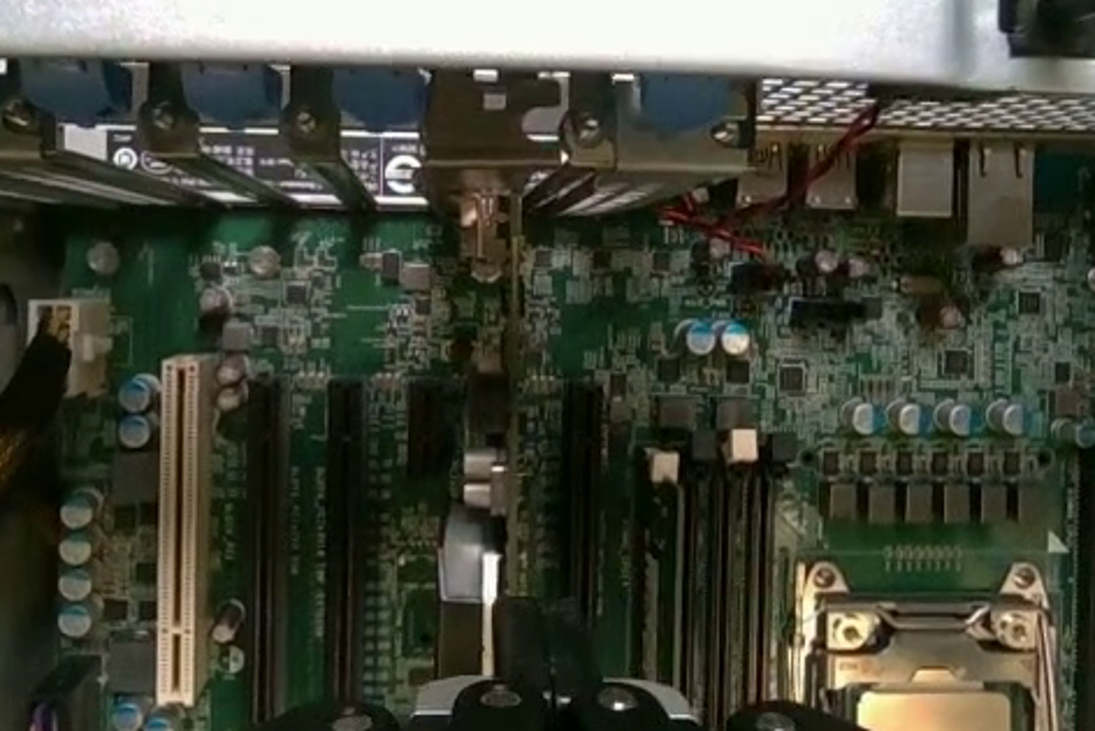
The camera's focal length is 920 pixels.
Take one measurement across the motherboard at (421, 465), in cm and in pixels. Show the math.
True size: about 27.3 cm
Edges: (63, 459), (1079, 477)
Apparent size = sqrt((1079 - 63)^2 + (477 - 459)^2) = 1016 px
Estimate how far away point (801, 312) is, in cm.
24.2
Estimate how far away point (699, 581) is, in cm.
23.9
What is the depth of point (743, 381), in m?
0.244
